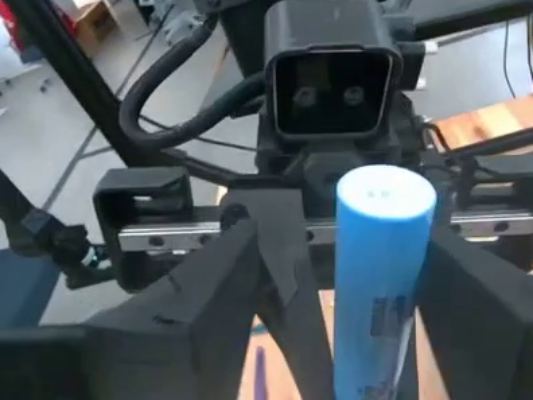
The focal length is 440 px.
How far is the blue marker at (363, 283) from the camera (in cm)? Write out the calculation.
True size ≈ 1.5 cm
Edge pixels: (335, 283), (414, 285)
Size in the image = √((414 − 335)² + (285 − 283)²) = 79 px
Distance from the camera = focal length × true size ÷ size in the image = 440 × 1.5 ÷ 79 = 8.4 cm
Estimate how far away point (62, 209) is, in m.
2.718
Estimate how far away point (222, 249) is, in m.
0.085
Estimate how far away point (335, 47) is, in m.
0.147
